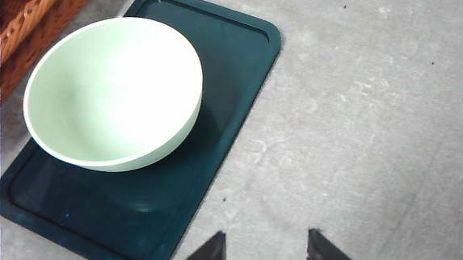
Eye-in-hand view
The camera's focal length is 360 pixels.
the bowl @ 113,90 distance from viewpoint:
331 mm
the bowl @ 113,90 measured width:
132 mm
